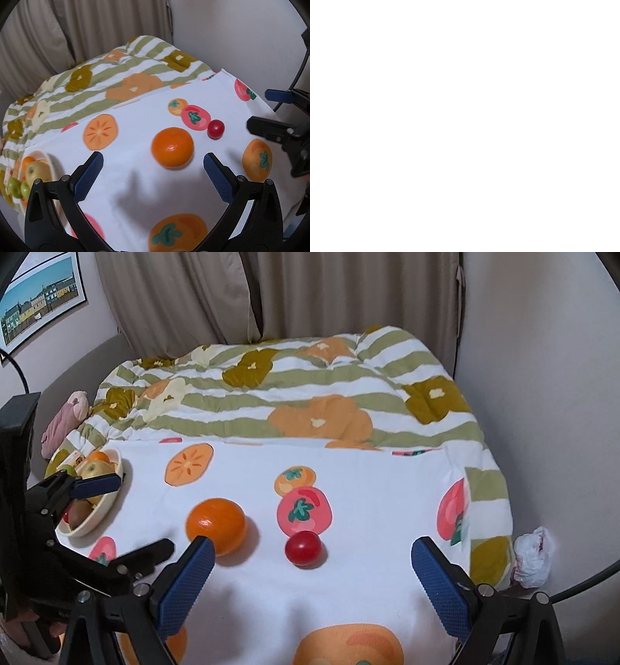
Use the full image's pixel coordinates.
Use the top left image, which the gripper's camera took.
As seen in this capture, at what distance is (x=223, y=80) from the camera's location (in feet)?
0.895

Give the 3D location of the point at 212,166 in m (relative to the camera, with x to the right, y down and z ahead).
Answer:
(0.051, 0.042, 0.088)

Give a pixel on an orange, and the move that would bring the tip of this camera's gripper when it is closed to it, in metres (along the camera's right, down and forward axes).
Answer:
(172, 147), offset (0.024, 0.001, 0.014)

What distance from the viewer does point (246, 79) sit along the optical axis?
54.6cm

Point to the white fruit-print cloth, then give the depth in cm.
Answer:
[135,174], 17.1 cm

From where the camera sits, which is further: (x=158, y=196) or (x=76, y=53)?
(x=76, y=53)

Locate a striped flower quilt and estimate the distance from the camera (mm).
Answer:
[96, 77], 633 mm

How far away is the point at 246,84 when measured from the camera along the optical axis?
56.3 cm

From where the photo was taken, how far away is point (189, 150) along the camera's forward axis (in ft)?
0.482

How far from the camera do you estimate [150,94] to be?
29.4 centimetres

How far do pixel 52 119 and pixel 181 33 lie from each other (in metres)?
1.281

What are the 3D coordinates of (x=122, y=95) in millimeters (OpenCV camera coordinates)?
(-148, -110, 542)

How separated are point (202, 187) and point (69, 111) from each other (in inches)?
27.59

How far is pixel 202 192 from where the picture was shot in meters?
0.142

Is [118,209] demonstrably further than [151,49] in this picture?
No

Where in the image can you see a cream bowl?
[49, 161]

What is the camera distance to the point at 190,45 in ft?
2.965

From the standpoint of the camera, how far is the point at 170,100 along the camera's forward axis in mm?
257

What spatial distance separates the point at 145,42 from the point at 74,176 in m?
0.974

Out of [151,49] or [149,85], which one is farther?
[151,49]

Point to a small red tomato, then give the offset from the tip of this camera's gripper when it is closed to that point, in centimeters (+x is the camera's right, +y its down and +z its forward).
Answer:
(215, 129), offset (10.4, -1.8, 4.9)

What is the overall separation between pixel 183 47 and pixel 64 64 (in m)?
1.155
